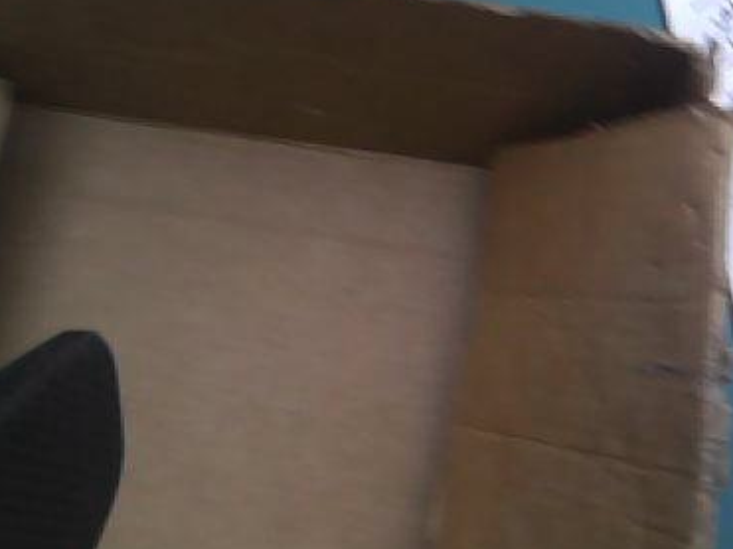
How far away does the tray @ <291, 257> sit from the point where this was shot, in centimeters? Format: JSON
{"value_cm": 32.6}
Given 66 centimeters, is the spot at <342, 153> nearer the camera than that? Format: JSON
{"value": true}
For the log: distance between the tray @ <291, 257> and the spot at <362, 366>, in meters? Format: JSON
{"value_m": 0.042}
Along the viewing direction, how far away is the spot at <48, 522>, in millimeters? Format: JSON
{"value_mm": 112}
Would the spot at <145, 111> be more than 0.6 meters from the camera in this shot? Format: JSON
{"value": false}
